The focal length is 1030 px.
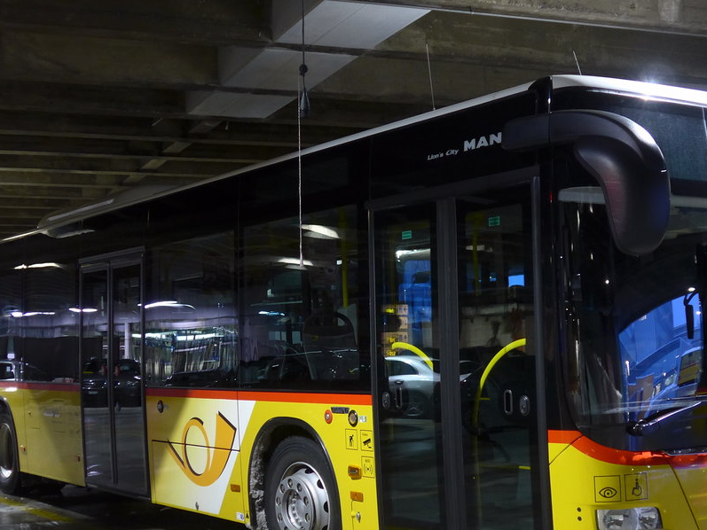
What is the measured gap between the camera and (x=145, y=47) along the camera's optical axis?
37.7 ft

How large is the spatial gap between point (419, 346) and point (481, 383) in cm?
61

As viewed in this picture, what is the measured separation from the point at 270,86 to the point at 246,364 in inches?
183

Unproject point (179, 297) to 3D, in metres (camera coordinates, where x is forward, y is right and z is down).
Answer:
(9.19, -1.53, 0.29)

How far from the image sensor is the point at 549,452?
5.38 metres

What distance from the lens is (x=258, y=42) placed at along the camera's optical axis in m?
10.1

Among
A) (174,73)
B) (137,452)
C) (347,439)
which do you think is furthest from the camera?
(174,73)

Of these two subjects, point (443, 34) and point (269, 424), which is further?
point (443, 34)

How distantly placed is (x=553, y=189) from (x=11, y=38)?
731 centimetres

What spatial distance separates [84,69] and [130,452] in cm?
409

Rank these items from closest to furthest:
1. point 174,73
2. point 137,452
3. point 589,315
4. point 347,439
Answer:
point 589,315 < point 347,439 < point 137,452 < point 174,73

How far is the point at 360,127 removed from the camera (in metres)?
14.8

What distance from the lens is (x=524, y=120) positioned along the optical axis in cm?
560

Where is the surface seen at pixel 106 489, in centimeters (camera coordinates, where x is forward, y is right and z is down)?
(1038, -247, 225)

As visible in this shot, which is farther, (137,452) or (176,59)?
(176,59)

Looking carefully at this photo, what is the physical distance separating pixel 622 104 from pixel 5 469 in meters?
10.2

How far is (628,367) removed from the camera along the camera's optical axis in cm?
530

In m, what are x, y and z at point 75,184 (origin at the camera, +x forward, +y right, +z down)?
(18.14, -4.78, -1.38)

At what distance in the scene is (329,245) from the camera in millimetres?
7340

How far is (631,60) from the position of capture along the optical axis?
11787 millimetres

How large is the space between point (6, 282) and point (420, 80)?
18.6 feet

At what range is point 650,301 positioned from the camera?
5.41m

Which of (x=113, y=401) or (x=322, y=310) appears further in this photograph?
(x=113, y=401)
